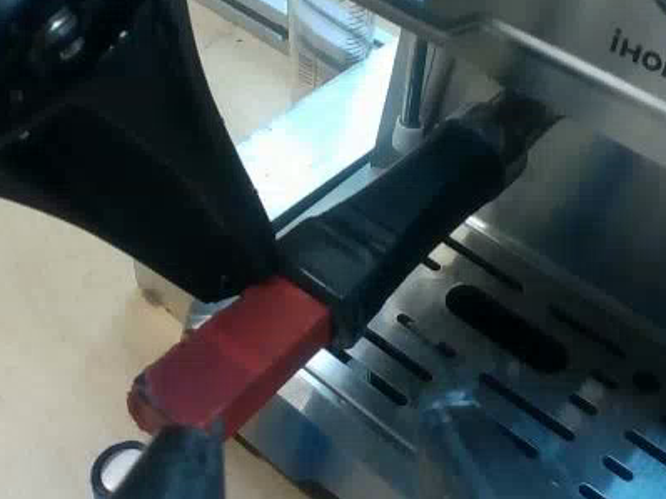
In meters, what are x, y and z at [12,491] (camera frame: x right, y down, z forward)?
(-0.132, 0.100, 0.417)

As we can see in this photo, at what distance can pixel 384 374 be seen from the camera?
0.40 metres

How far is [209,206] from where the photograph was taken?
8.90 inches

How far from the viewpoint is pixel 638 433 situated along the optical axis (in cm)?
38.4

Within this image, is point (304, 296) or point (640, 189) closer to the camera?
point (304, 296)

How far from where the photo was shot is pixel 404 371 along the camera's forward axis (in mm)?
400

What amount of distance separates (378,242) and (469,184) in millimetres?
37

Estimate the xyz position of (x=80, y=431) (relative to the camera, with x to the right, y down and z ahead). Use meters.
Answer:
(-0.109, 0.079, 0.438)

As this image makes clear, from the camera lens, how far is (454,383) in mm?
396

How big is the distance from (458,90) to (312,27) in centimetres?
12.4

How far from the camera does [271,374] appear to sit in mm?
229

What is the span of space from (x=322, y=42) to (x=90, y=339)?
7.47 inches

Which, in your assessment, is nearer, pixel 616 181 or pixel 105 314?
pixel 616 181

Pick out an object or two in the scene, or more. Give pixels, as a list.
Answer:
- small dark ring (111, 471)
- clear measuring glass (333, 27)

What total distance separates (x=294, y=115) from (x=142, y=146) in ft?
0.97

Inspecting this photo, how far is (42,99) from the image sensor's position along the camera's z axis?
0.647 ft

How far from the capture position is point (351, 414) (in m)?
0.39

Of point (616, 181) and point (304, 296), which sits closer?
point (304, 296)
